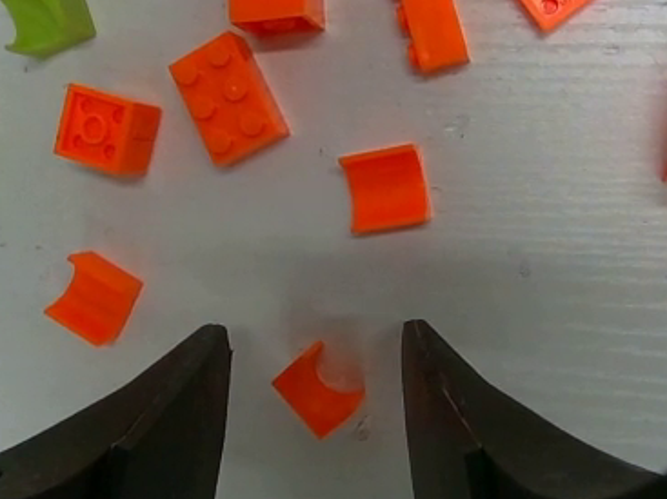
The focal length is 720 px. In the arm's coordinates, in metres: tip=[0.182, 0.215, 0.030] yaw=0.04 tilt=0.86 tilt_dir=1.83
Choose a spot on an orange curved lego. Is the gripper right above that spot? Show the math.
Orange curved lego: pixel (318, 389)
Spot straight below the gripper: (327, 329)
Error right in the picture: about -0.001 m
Error up in the picture: about -0.013 m
Picture right, in the arm's axes = (cos(yaw), sin(yaw)) = (cos(0.04), sin(0.04)) = (0.999, 0.040)
Picture up, in the arm's axes = (-sin(yaw), cos(yaw)) = (-0.040, 0.999)
Move = error right * picture right + error up * picture up = -0.001 * (0.999, 0.040) + (-0.013) * (-0.040, 0.999) = (0.000, -0.013) m
New position = tip + move = (0.182, 0.215) + (0.000, -0.013) = (0.182, 0.202) m
Length of the move = sqrt(0.000^2 + (-0.013)^2) = 0.013 m
Lined up (within 0.02 m)? 0.013 < 0.02, so yes
